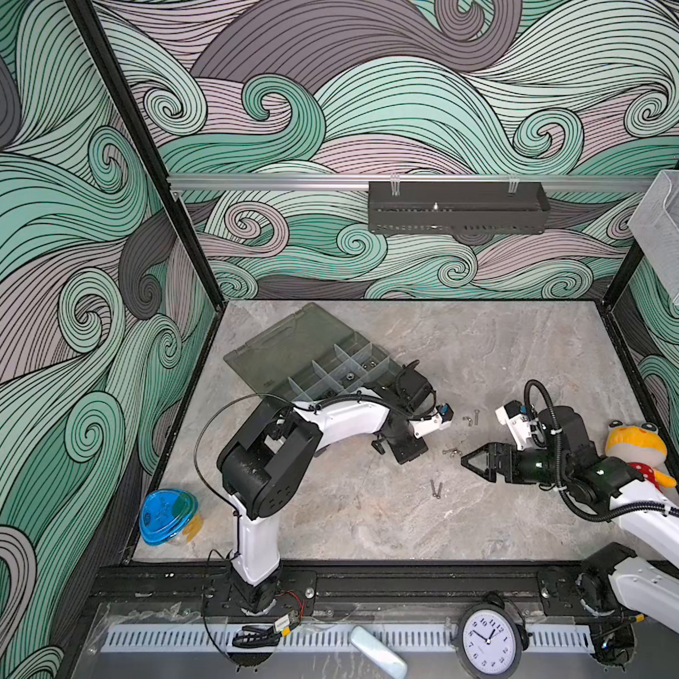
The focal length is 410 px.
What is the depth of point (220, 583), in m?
0.754
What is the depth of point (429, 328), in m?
1.177
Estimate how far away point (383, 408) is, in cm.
65.5
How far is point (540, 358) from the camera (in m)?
1.106
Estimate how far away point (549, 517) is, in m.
0.842
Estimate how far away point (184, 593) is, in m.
0.763
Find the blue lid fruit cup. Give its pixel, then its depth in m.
(168, 516), 0.742 m
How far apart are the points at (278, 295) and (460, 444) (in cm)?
71.2
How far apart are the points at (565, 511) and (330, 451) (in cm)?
51.6
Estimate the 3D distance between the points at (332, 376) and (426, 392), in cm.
30.0
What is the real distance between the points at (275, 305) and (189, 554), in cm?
67.0
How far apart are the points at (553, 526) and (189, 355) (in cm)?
98.4
